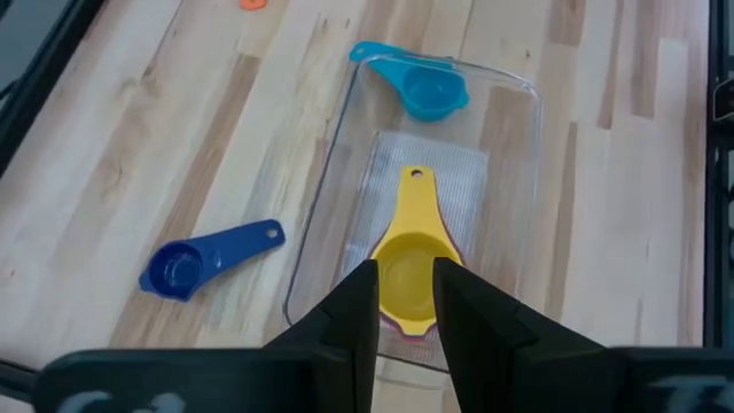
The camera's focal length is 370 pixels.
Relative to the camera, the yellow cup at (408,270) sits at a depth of 32.5 centimeters.
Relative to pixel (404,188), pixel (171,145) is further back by 8.3 centimeters.
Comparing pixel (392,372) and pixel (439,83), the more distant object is pixel (439,83).
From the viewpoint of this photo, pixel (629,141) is 39.8 centimeters away.
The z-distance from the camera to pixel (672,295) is 35.4 centimeters.
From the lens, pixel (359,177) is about 39.5 centimeters away.
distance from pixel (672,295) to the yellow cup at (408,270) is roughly 26.1 centimeters
